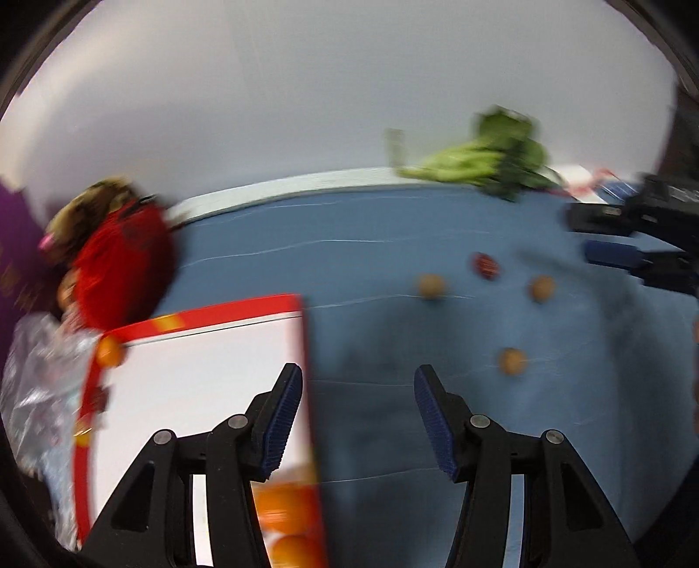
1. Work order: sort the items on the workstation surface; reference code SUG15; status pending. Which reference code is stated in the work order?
SUG15
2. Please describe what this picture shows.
The picture shows a robot gripper above a blue cloth-covered surface bearing several small round brown objects, a small dark red object, a leafy green vegetable and a white panel with a red border, with another dark mechanical device at the right.
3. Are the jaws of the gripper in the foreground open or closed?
The jaws of the gripper are open.
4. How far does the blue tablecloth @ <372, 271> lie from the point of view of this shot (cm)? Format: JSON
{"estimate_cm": 24.4}
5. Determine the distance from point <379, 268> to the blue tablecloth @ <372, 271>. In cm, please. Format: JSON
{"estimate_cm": 0.7}
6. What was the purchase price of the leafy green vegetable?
The price of the vegetable cannot be determined from the photo.
